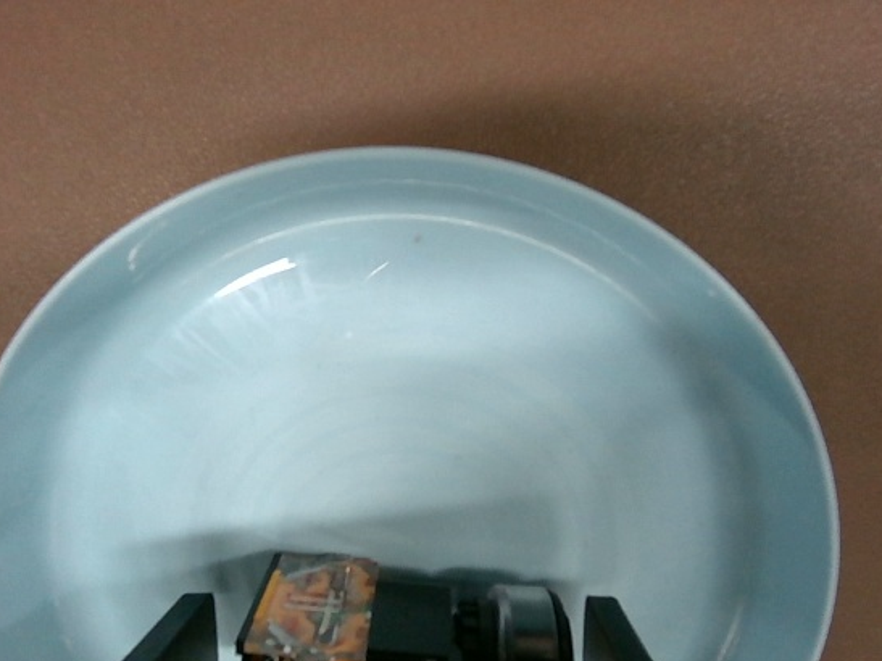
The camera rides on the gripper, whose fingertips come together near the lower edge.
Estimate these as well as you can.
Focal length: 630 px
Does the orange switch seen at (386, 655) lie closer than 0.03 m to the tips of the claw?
no
